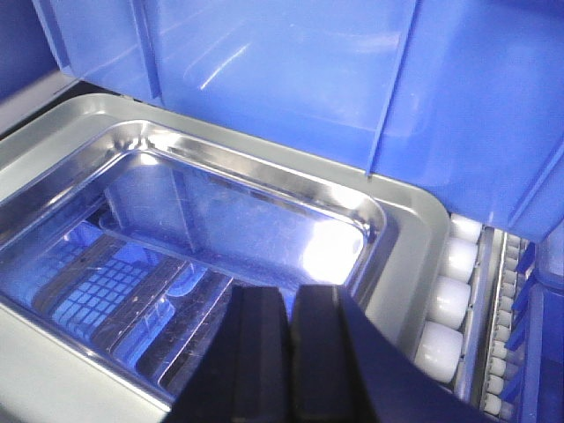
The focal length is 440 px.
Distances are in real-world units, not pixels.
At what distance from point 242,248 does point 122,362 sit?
0.10 metres

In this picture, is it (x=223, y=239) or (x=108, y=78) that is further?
(x=108, y=78)

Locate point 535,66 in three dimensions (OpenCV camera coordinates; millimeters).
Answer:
(131, -67, 226)

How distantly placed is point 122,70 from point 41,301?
207 mm

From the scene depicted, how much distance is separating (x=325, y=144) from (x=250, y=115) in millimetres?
65

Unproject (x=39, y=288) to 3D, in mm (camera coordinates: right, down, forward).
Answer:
(-149, 57, 271)

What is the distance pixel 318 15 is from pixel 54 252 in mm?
233

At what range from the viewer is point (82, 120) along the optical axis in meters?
0.40

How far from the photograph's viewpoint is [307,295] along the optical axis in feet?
0.34

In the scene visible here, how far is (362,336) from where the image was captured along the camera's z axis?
85mm

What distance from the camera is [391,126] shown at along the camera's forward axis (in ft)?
0.96

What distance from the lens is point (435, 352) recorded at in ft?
0.80

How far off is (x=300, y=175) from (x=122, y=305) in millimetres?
148

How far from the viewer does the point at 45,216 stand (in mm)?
312

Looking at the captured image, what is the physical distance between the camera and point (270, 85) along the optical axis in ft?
1.04

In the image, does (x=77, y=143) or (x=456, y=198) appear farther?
(x=77, y=143)

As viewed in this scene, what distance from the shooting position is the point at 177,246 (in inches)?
12.32

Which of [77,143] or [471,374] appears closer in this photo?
[471,374]

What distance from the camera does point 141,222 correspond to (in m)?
0.33

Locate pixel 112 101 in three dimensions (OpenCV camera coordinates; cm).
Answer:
(-15.5, -8.8, 40.4)

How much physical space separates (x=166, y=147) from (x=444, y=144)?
0.723ft

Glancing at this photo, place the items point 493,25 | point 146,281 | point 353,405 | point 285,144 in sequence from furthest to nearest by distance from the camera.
point 285,144 > point 146,281 > point 493,25 > point 353,405

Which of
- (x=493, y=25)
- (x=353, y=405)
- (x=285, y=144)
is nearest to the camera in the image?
(x=353, y=405)
